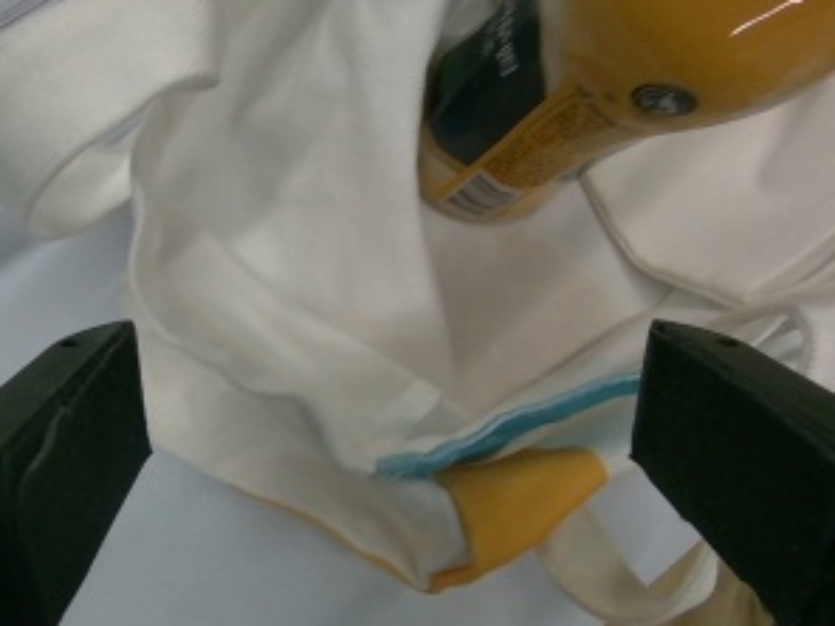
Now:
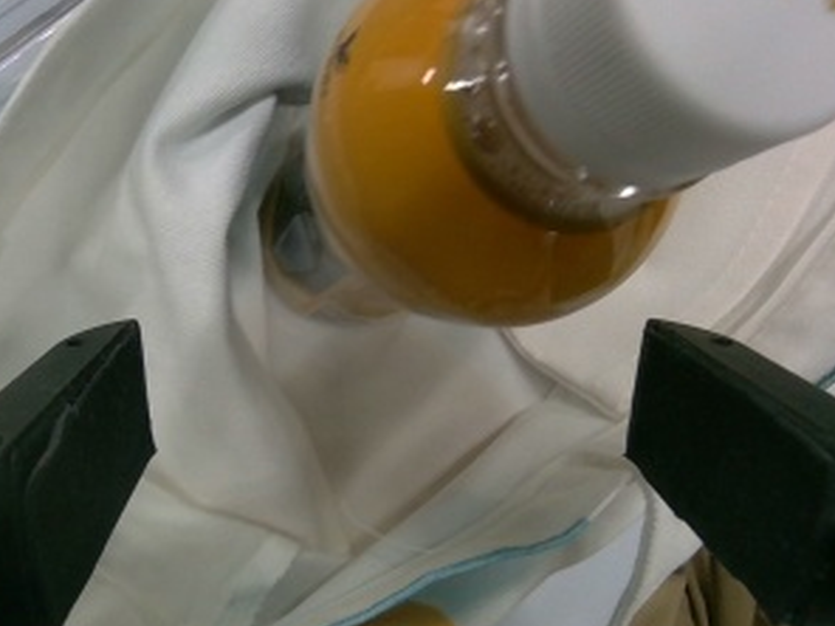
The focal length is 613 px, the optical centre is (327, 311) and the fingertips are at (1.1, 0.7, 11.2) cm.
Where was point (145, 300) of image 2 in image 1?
[331, 134]
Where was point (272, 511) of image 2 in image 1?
[420, 358]
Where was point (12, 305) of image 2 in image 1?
[192, 149]
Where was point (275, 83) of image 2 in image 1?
out of view
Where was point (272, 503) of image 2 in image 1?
[420, 350]
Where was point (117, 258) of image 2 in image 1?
[308, 95]
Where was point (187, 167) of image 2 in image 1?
[393, 5]
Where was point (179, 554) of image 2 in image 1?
[336, 379]
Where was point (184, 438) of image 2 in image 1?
[353, 270]
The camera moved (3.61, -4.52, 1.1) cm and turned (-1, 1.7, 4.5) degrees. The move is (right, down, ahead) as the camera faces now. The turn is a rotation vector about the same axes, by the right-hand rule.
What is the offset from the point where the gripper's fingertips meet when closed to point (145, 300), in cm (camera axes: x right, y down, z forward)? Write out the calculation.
In image 1: (331, 134)
Lens distortion: small
Corrected for the turn = (331, 134) rotated by (1, -1.7, -4.5) degrees = (298, 123)
Shift in y = 123 − 300 = -177 px
Pixels from centre = 123 − 311 = -188 px
Depth = (focal length × move down − pixels from centre × move ahead) ÷ shift = (613 × (-4.52) − (-188) × 1.1) ÷ (-177) = (-2770.76 − (-206.8)) ÷ (-177) = -2563.96 ÷ (-177) = 14.5 cm
Right of the camera = (x − centre x) × depth ÷ focal length = (145 − 327) × 14.5 ÷ 613 = -4.3 cm
Down from the camera = (y − centre y) × depth ÷ focal length = (300 − 311) × 14.5 ÷ 613 = -0.3 cm
Offset = (right, down, depth) − fingertips = (-4.3, -0.3, 14.5) − (1.1, 0.7, 11.2) = (-5.4, -1.0, 3.3) cm
Would the fingertips close on that exact spot? no
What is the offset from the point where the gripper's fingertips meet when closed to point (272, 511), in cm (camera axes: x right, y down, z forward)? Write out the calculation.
In image 1: (420, 358)
Lens distortion: small
Corrected for the turn = (420, 358) rotated by (1, -1.7, -4.5) degrees = (404, 340)
Shift in y = 340 − 511 = -171 px
Pixels from centre = 340 − 311 = 29 px
Depth = (focal length × move down − pixels from centre × move ahead) ÷ shift = (613 × (-4.52) − 29 × 1.1) ÷ (-171) = (-2770.76 − 31.9) ÷ (-171) = -2802.66 ÷ (-171) = 16.4 cm
Right of the camera = (x − centre x) × depth ÷ focal length = (272 − 327) × 16.4 ÷ 613 = -1.5 cm
Down from the camera = (y − centre y) × depth ÷ focal length = (511 − 311) × 16.4 ÷ 613 = 5.4 cm
Offset = (right, down, depth) − fingertips = (-1.5, 5.4, 16.4) − (1.1, 0.7, 11.2) = (-2.6, 4.7, 5.2) cm
Would the fingertips close on that exact spot? no
